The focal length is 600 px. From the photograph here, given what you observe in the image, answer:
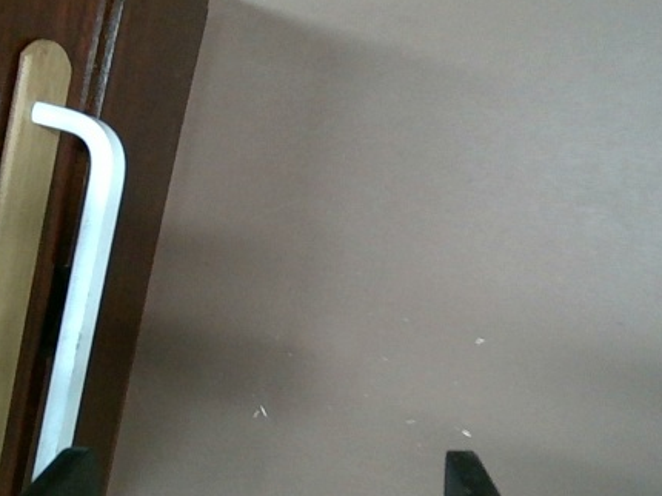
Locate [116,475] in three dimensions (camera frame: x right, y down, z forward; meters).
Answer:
(-0.136, 0.144, 0.369)

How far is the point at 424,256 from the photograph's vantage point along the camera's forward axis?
0.34 metres

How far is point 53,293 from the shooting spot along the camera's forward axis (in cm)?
24.5

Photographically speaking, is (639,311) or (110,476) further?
(110,476)

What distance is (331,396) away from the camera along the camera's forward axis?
0.35 metres

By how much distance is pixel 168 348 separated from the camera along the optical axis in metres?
0.36

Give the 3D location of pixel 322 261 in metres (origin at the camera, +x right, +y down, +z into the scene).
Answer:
(-0.005, 0.008, 0.348)

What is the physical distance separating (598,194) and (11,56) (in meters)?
0.29

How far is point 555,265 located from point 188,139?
0.22m

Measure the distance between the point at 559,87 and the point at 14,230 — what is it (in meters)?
0.28

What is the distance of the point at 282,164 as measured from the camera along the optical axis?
0.35 meters

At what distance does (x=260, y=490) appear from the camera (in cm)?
36.1

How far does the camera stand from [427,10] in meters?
0.33

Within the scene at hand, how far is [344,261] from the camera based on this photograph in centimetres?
34.7

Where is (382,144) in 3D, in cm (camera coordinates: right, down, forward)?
(2.9, -5.9, 34.0)

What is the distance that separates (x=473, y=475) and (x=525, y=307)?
0.22 m

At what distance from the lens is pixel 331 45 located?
1.112 feet

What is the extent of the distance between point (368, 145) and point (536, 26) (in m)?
0.11

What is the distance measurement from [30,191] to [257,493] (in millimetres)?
239
